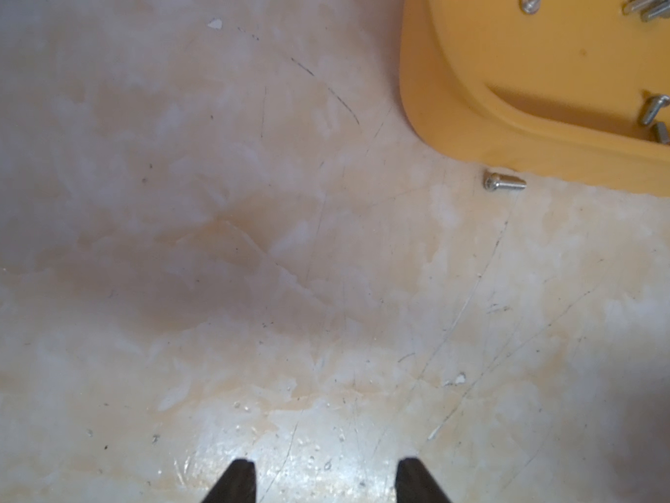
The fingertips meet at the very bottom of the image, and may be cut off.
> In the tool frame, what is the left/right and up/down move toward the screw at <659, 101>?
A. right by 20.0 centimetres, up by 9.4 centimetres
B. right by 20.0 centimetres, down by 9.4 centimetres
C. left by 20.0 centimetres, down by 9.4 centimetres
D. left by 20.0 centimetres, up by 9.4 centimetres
A
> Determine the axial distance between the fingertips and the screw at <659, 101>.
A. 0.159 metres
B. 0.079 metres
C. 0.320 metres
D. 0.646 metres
A
